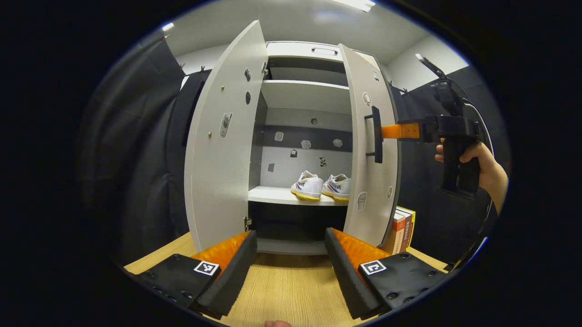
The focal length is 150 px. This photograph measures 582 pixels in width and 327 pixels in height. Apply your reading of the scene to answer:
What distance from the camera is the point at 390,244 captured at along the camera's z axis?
34.8 cm

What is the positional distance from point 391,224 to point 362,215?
0.646ft

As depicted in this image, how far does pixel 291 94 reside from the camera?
51.2cm

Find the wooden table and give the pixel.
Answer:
(291, 290)

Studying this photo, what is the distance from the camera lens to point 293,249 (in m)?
0.427

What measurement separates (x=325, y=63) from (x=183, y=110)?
3.043 feet

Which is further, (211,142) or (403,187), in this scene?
(403,187)

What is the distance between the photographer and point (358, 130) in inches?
10.85

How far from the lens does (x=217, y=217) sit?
241mm

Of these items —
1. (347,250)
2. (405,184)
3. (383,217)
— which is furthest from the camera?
(405,184)

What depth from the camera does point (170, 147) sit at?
0.703 meters

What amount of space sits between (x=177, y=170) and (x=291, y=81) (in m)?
0.884

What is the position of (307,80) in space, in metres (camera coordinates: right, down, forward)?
(0.081, -0.479, 0.590)

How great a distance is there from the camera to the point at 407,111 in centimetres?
85.1

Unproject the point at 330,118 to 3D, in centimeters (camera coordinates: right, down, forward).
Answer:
(20.7, -28.2, 69.0)

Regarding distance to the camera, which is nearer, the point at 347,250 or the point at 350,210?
the point at 347,250

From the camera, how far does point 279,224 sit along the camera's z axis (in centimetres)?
63.4

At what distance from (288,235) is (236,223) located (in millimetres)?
278
